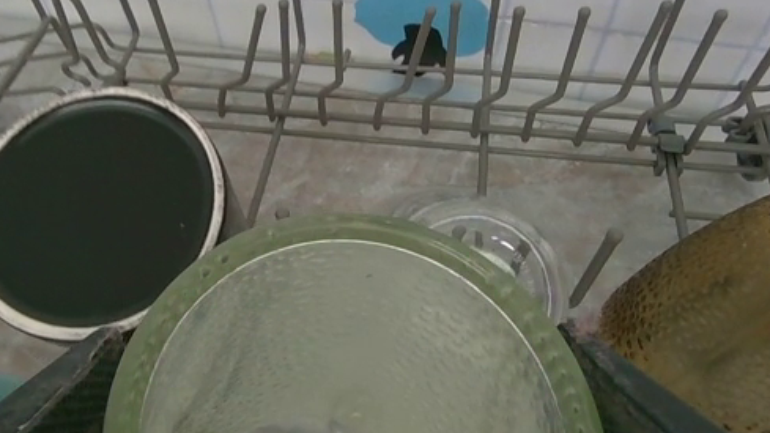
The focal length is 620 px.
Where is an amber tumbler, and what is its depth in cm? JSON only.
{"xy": [718, 317], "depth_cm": 17.3}
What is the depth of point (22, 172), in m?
0.190
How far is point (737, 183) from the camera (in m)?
0.313
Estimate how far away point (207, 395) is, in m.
0.106
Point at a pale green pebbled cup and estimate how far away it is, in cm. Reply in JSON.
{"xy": [366, 339], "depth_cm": 11.4}
